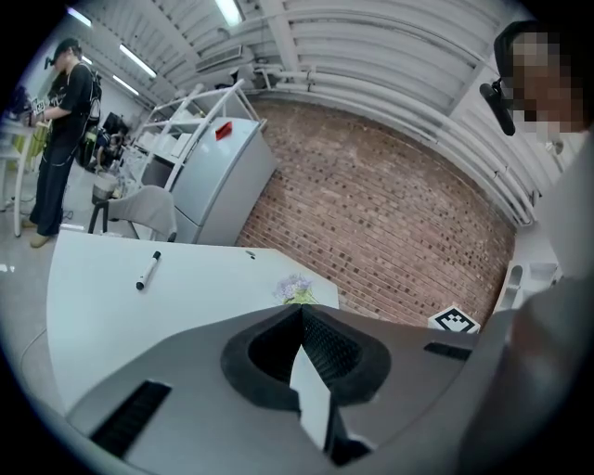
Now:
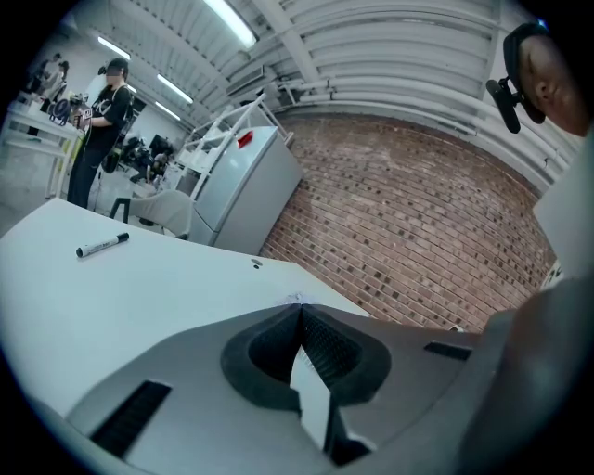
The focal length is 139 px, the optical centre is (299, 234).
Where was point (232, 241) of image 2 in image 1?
[213, 233]
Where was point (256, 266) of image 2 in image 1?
[252, 257]
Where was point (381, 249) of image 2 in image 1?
[345, 234]
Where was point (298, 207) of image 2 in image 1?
[272, 196]
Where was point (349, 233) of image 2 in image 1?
[318, 221]
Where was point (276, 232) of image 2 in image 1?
[251, 220]
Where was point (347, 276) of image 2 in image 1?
[317, 256]
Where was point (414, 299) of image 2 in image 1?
[371, 273]
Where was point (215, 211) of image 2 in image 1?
[196, 206]
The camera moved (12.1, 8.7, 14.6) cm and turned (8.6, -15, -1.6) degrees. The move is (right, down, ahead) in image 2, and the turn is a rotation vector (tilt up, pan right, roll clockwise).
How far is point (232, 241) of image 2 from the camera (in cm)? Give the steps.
Match in image 1: (213, 233)
Lens distortion: too large to triangulate
Estimated depth ~ 104.5 cm
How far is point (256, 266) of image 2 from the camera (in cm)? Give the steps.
Match in image 1: (252, 257)
Lens distortion: small
Without the rotation = (252, 257) rotated by (-8.6, 15, 1.6) degrees = (288, 277)
Parallax in x = 288 - 256 = 32 px
Pixels from centre = 288 - 299 = -11 px
Depth = (focal length * move right - pixels from centre * move ahead) / parallax = (139 * 12.1 - (-11) * 14.6) / 32 = (1681.9 - (-160.6)) / 32 = 1842.5 / 32 = 57.6 cm
